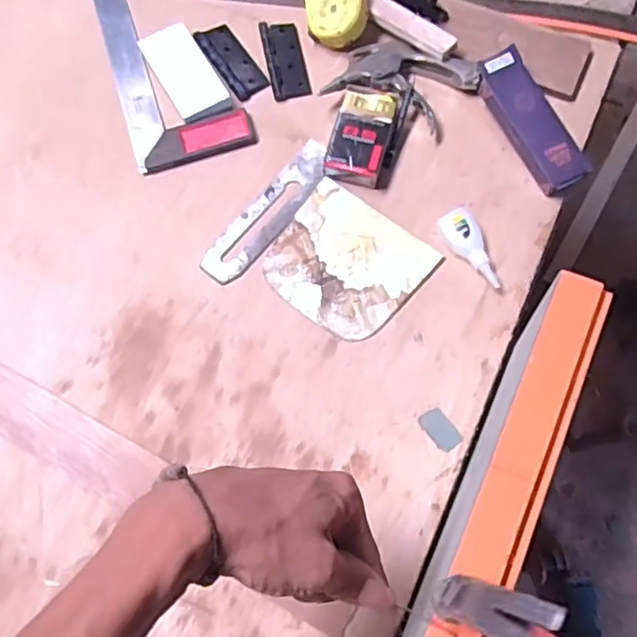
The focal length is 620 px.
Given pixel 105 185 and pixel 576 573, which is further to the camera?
pixel 576 573

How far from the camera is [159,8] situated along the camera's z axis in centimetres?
71.8

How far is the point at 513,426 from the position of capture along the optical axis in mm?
404

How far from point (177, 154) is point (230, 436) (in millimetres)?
303

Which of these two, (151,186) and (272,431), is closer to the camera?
(272,431)

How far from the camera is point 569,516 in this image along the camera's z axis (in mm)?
1296

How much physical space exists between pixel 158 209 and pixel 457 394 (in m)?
0.351

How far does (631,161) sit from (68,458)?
5.245ft

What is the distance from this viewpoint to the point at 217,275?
60.7 centimetres

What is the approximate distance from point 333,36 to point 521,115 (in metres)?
0.221

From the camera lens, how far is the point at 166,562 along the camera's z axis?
10.87 inches

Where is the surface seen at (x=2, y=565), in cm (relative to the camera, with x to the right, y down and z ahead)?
(-26.7, 20.9, 52.4)

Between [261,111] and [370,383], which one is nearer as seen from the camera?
[370,383]

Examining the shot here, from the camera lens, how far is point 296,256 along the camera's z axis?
612 mm

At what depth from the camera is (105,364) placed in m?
0.581

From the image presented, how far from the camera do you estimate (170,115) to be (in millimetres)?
665

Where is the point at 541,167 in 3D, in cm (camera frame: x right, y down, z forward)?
(22.3, -15.1, 61.8)

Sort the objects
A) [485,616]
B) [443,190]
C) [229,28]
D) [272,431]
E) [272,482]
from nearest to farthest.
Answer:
[485,616] → [272,482] → [272,431] → [443,190] → [229,28]

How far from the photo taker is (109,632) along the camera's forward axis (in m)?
0.263

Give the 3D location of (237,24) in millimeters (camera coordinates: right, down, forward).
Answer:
(-92, -337, 709)

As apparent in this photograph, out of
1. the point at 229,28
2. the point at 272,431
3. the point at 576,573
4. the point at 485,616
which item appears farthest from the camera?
the point at 576,573

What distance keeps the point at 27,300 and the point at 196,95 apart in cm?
27.6

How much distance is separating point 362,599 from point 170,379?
0.981 ft
